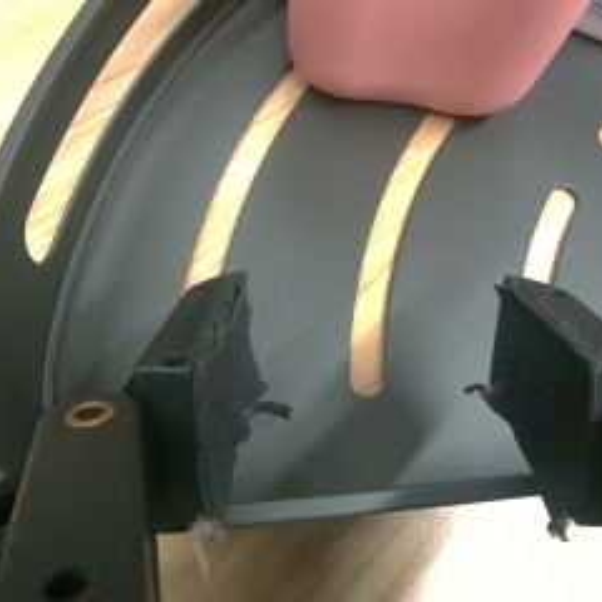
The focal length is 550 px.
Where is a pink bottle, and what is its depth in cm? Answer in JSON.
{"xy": [442, 56], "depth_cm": 12.9}
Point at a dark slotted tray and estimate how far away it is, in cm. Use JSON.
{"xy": [56, 319], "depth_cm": 11.9}
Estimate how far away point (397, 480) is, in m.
0.117
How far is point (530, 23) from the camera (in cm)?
11.6
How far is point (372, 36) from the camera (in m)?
0.125
